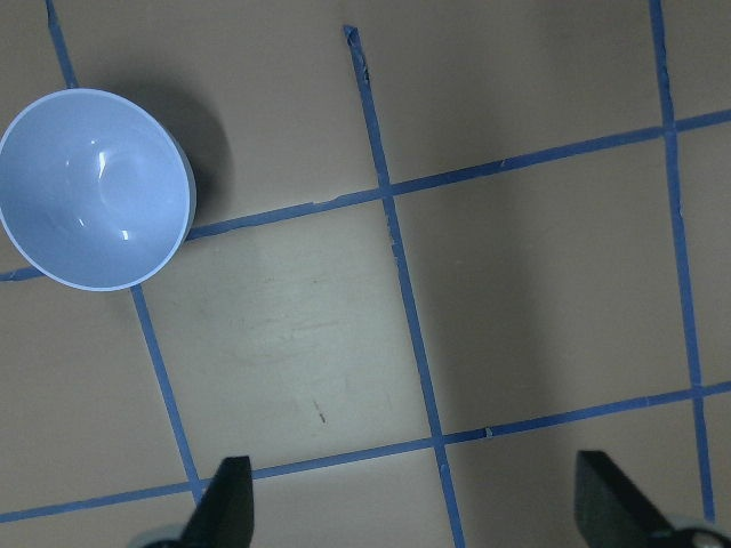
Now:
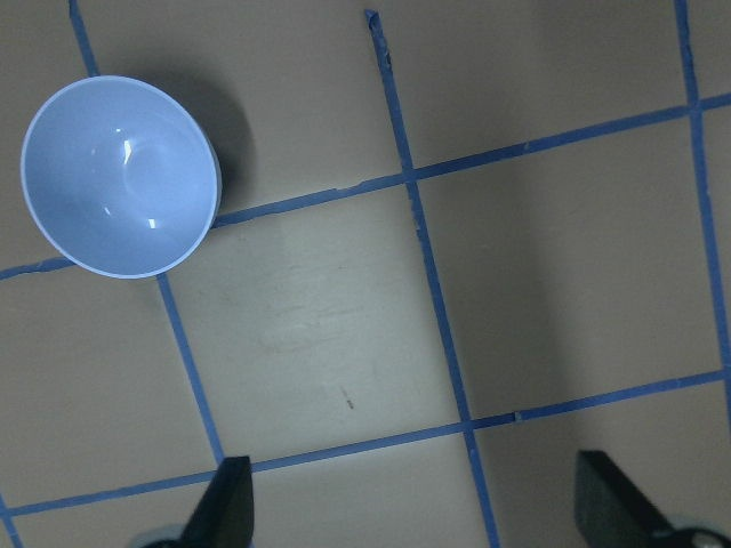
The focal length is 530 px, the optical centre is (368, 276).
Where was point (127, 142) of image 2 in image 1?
[102, 153]
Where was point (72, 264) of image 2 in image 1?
[43, 275]
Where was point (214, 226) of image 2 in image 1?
[188, 238]
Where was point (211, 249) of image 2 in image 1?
[186, 261]
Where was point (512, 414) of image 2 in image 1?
[483, 430]
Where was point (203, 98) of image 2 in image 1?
[180, 110]
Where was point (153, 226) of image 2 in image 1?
[127, 237]
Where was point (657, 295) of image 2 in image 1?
[629, 314]
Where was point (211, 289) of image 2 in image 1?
[186, 301]
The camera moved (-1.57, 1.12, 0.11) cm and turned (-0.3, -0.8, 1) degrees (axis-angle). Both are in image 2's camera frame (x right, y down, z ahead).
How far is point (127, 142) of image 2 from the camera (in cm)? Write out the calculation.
Match in image 1: (102, 153)
Lens distortion: small
Corrected for the turn = (102, 153) rotated by (0.3, 0.8, -1) degrees = (109, 156)
Shift in x = 109 − 127 = -18 px
Pixels from centre = 109 − 368 = -259 px
Depth = (focal length × move right − pixels from centre × move ahead) / shift = (530 × (-1.57) − (-259) × 0.11) / (-18) = (-832.1 − (-28.49)) / (-18) = -803.61 / (-18) = 44.6 cm
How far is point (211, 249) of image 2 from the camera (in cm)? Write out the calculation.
Match in image 1: (186, 261)
Lens distortion: small
Corrected for the turn = (186, 261) rotated by (0.3, 0.8, -1) degrees = (194, 261)
Shift in x = 194 − 211 = -17 px
Pixels from centre = 194 − 368 = -174 px
Depth = (focal length × move right − pixels from centre × move ahead) / shift = (530 × (-1.57) − (-174) × 0.11) / (-17) = (-832.1 − (-19.14)) / (-17) = -812.96 / (-17) = 47.8 cm
